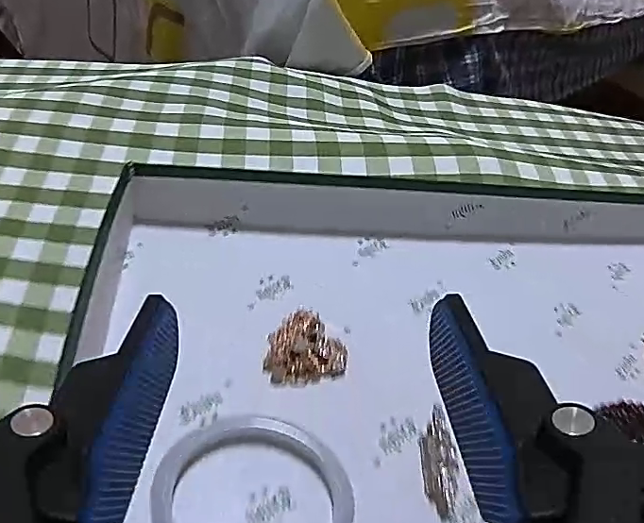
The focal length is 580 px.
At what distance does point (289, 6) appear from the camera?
0.468 m

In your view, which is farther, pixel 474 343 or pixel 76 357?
pixel 76 357

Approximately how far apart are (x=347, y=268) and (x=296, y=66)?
0.267m

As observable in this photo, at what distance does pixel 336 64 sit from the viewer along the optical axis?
0.489 m

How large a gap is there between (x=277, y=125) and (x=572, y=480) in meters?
0.335

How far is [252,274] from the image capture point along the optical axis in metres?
0.277

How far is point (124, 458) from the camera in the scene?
8.4 centimetres

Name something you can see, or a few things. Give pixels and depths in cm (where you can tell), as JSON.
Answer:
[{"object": "pale bangle", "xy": [253, 505]}, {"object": "white-lined tray", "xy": [399, 206], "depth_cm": 29.9}, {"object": "dark red bead bracelet", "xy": [635, 420]}, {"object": "gold brooch", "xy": [305, 359], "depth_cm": 24.3}]

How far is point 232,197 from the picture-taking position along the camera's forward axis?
0.941ft

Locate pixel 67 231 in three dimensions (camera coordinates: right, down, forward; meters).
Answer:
(-0.131, -0.012, 0.280)

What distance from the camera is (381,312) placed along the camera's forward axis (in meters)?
0.271

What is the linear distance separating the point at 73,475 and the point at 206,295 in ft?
0.634

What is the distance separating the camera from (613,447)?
73mm

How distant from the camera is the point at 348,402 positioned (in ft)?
0.766

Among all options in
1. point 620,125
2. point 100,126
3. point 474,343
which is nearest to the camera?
point 474,343

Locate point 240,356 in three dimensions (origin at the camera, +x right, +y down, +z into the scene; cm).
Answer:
(-3.4, 4.0, 24.2)

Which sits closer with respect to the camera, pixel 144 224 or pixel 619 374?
pixel 619 374

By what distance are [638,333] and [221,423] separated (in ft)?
0.711
